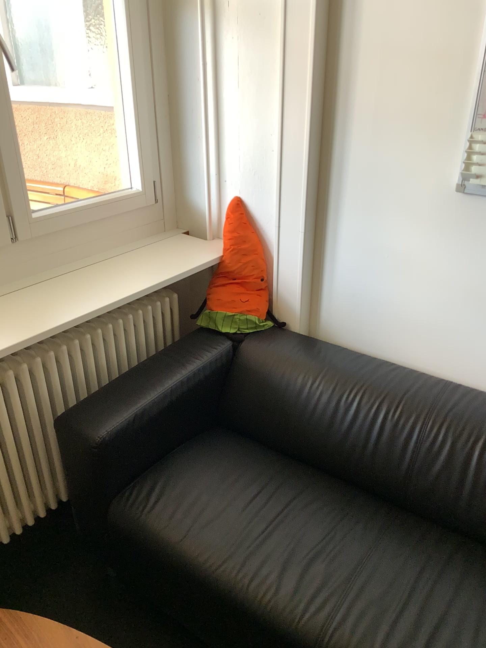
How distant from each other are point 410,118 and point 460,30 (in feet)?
0.81

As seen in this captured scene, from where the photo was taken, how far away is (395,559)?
54.8 inches

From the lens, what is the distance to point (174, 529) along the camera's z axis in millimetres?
1472

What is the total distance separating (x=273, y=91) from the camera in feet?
5.76

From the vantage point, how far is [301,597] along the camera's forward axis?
128 centimetres

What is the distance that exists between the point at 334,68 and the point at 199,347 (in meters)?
1.05

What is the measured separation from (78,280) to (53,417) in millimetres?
460

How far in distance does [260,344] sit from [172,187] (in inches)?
31.7

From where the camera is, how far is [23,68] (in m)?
2.34

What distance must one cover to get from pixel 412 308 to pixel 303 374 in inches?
16.4

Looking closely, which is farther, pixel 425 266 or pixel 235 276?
pixel 235 276

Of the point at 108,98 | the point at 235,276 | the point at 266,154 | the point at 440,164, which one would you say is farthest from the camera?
the point at 108,98

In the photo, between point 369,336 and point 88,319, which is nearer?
point 88,319

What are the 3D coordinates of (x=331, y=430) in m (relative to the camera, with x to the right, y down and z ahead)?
(0.28, 0.36, 1.70)

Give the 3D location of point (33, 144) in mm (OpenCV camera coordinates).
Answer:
(-1083, -895, 2779)

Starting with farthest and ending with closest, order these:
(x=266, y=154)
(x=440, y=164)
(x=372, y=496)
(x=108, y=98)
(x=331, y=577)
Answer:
(x=108, y=98)
(x=266, y=154)
(x=372, y=496)
(x=440, y=164)
(x=331, y=577)

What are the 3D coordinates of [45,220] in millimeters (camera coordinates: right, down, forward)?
(-657, -323, 1793)

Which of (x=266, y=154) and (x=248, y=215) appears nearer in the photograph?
(x=266, y=154)

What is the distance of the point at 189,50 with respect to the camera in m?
1.92

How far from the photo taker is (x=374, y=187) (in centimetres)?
169

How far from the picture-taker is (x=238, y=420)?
191cm

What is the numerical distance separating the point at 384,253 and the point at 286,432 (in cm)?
68

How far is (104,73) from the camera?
2256 mm
